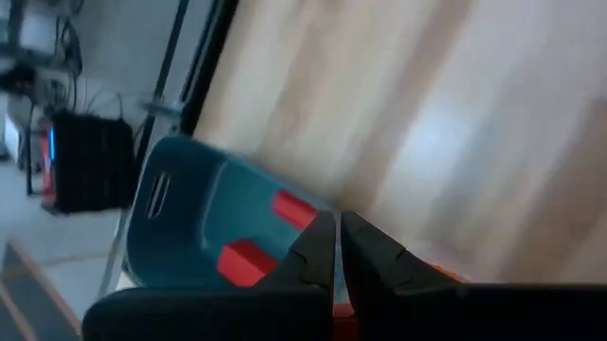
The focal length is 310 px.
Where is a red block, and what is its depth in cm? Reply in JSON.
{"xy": [245, 264], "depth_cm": 28.1}
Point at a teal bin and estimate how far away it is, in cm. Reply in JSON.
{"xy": [205, 195], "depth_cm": 34.0}
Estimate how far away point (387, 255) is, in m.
0.071
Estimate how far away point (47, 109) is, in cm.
230.4
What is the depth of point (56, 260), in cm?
223.9
